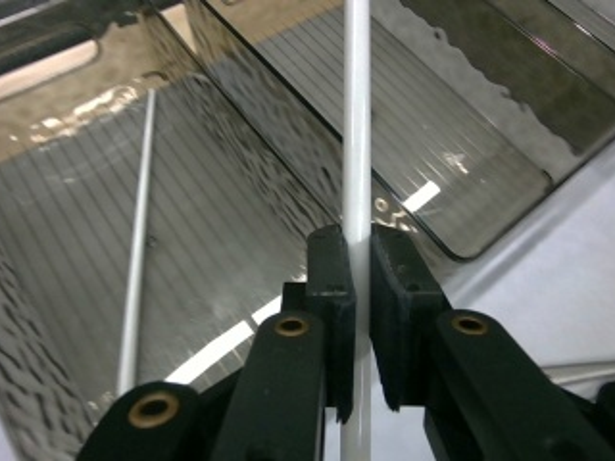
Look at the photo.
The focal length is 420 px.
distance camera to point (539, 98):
0.275 metres.
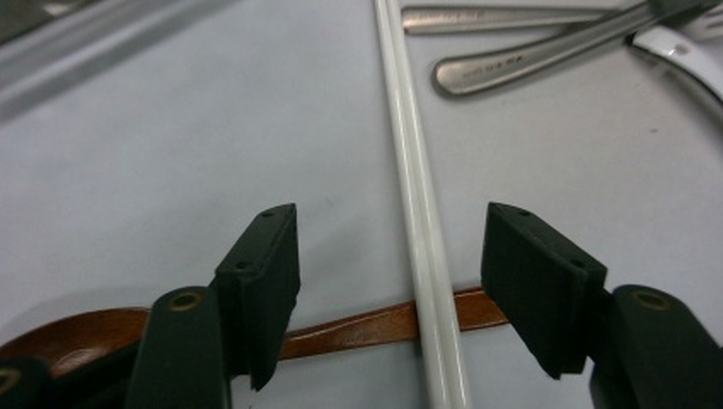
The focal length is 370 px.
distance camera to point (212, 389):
0.048 metres.
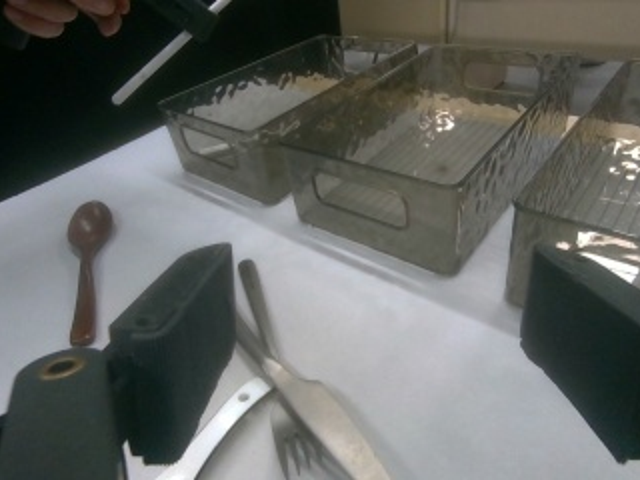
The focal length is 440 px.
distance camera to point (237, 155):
0.394 metres.
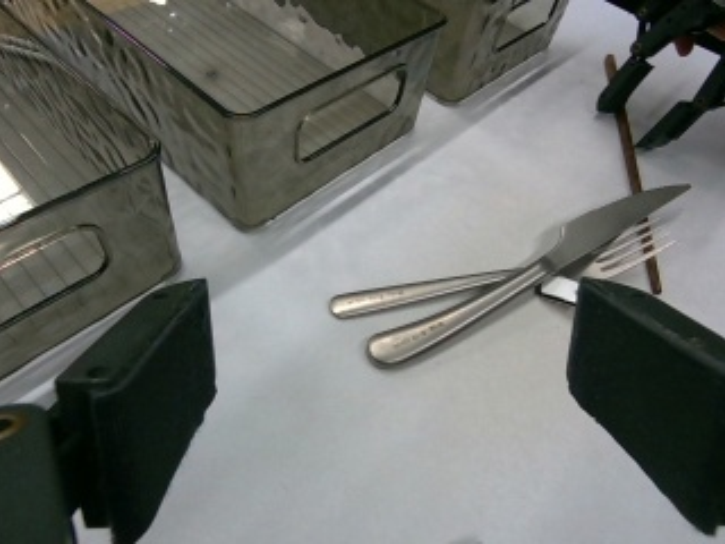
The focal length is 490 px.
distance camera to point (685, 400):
0.071 metres.
